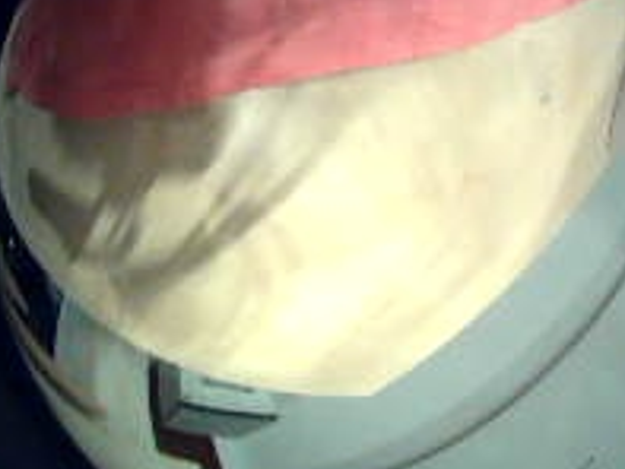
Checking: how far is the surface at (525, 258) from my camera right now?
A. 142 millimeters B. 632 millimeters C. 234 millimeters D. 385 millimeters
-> C.
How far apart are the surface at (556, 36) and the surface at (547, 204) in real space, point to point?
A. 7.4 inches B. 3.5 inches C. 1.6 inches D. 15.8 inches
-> A.
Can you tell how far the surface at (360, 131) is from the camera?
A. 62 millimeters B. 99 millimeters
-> B.
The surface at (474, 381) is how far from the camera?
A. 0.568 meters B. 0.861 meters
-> A.
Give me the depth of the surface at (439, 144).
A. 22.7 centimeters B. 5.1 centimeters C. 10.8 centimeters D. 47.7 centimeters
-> C.
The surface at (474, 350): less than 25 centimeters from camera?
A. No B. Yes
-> A.
